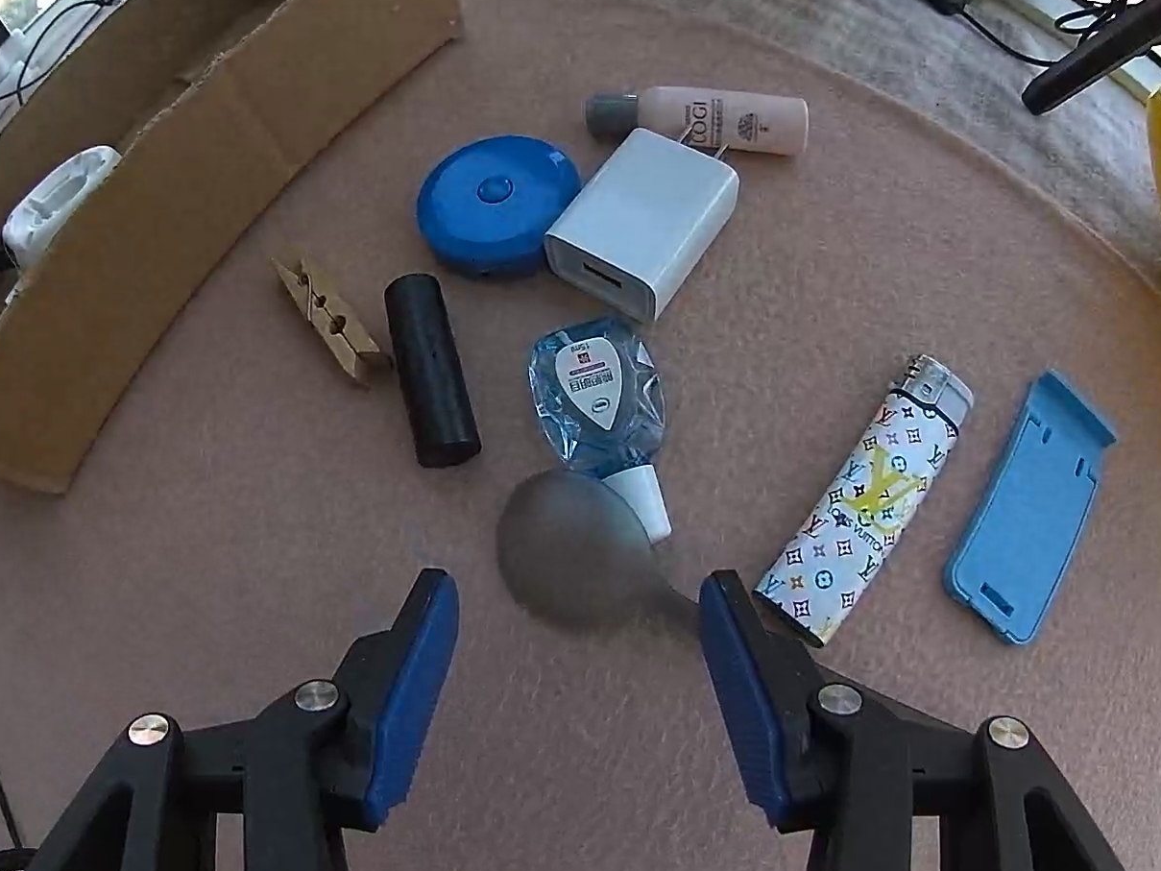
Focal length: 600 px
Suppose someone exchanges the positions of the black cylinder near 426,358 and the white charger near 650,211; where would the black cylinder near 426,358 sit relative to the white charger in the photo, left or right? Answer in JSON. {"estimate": "right"}
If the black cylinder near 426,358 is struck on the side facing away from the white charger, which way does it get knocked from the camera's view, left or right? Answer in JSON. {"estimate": "right"}
